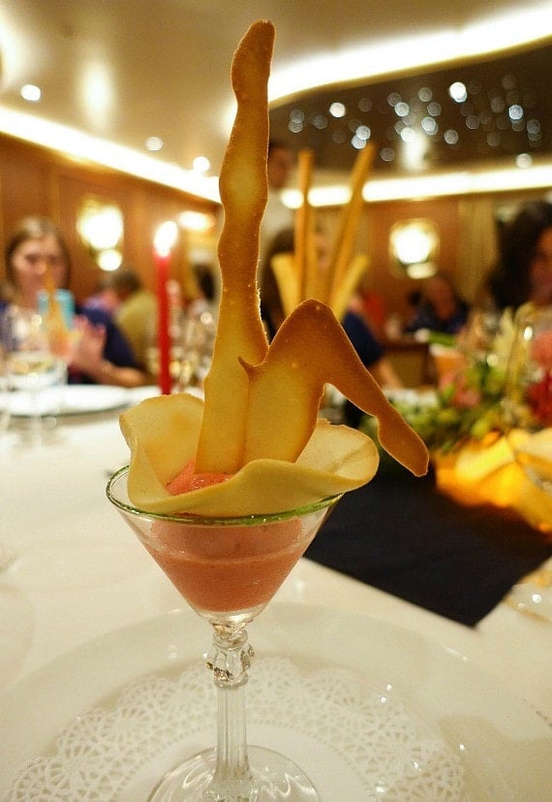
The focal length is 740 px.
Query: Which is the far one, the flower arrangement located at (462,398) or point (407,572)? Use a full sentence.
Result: Between the flower arrangement located at (462,398) and point (407,572), the more distant from the lens is the flower arrangement located at (462,398).
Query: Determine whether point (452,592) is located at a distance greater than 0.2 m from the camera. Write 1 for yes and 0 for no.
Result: 1
